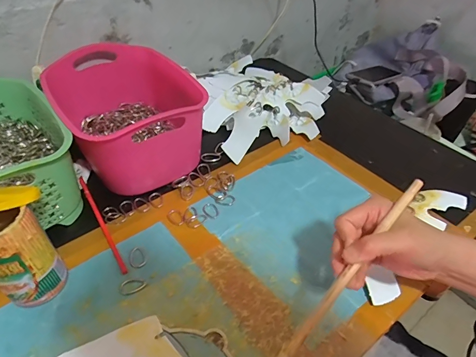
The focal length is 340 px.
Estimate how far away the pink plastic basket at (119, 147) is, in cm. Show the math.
Edge pixels: (85, 45), (174, 181)
True size: about 26.5 cm
Apparent size = sqrt((174 - 85)^2 + (181 - 45)^2) = 163 px
Distance from the camera = focal length * true size / apparent size = 340 * 26.5 / 163 = 55.3 cm
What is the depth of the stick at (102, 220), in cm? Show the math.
Edge pixels: (80, 176), (126, 274)
True size: about 14.7 cm
Apparent size = sqrt((126 - 80)^2 + (274 - 176)^2) = 108 px
Distance from the camera = focal length * true size / apparent size = 340 * 14.7 / 108 = 46.3 cm
